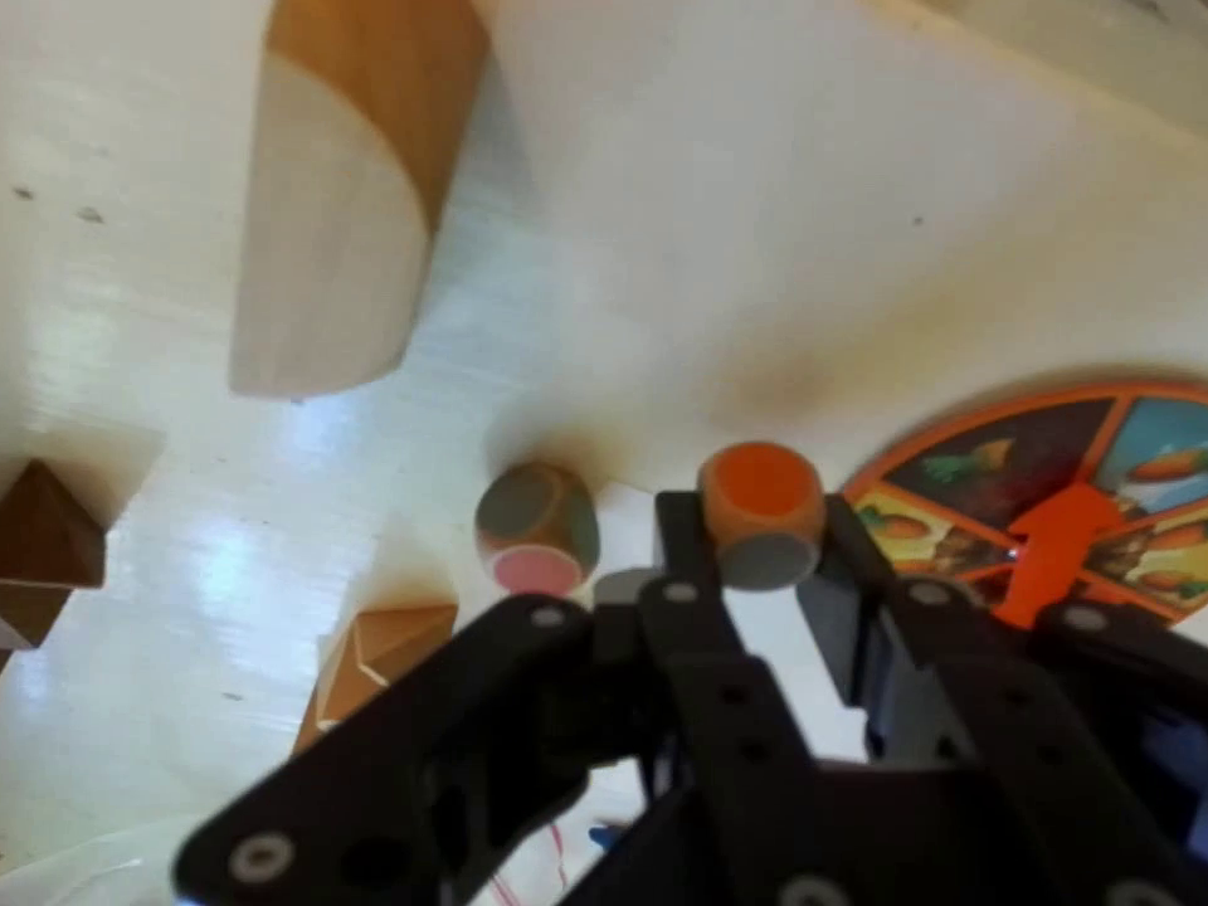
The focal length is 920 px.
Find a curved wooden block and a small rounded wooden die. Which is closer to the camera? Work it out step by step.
Curved wooden block: at (335, 239), depth ≈ 11.4 cm
Small rounded wooden die: at (763, 483), depth ≈ 15.0 cm
Compare the depths: 11.4 < 15.0
Closer: curved wooden block
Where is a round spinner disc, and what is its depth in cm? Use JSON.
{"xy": [1175, 446], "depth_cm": 16.5}
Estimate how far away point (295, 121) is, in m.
0.102
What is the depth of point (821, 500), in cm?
15.0
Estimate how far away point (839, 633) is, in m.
0.142
